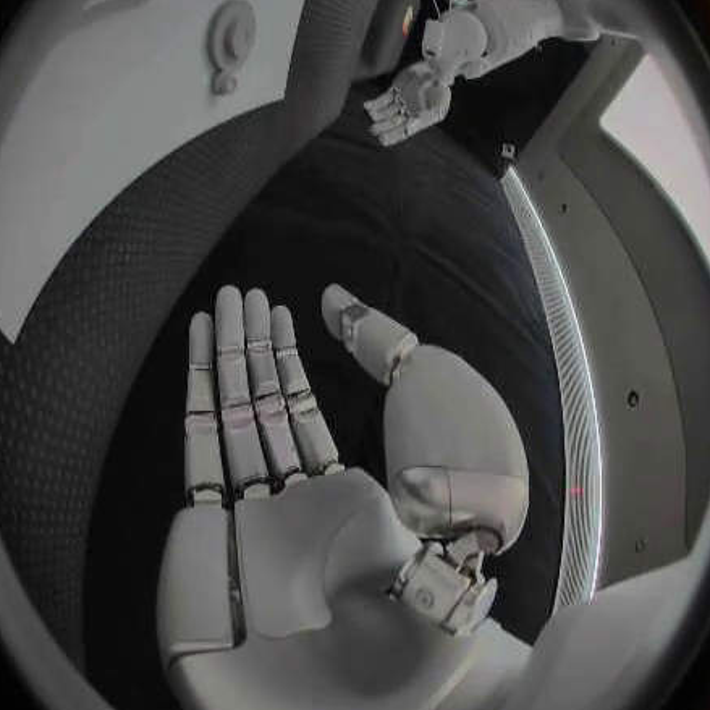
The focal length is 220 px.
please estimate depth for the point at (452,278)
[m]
approx. 0.920 m

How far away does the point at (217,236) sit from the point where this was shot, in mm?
approx. 256 mm

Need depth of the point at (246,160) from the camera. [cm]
approx. 23.9 cm

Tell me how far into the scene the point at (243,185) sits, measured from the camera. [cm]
approx. 26.2 cm

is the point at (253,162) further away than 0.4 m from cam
nope

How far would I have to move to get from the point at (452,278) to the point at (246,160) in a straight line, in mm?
approx. 912 mm

